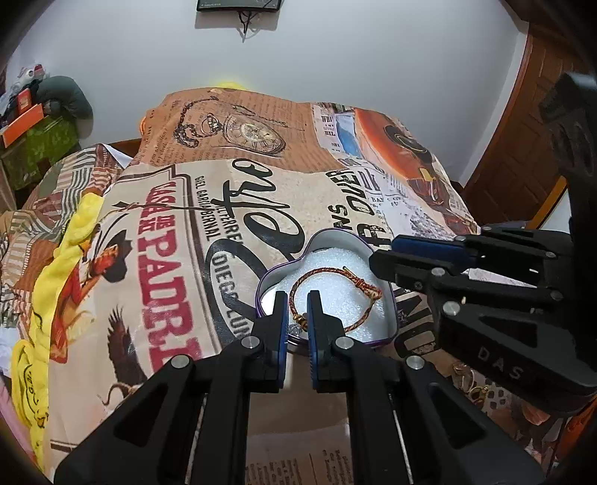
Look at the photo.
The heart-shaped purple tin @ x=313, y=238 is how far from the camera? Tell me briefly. 18.1cm from the camera.
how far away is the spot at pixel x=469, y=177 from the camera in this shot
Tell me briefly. Approximately 166.9cm.
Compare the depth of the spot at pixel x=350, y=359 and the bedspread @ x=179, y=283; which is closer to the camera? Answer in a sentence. The spot at pixel x=350, y=359 is nearer.
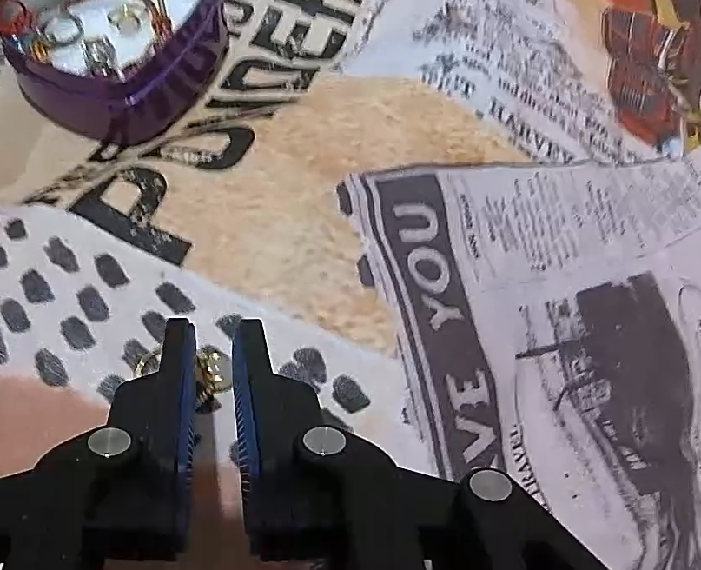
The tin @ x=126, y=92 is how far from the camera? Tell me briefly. 16.9cm from the camera.
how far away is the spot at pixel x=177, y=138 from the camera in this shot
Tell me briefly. Approximately 18.1cm.
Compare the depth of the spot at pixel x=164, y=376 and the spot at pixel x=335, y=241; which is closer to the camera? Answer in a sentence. The spot at pixel x=164, y=376 is nearer.
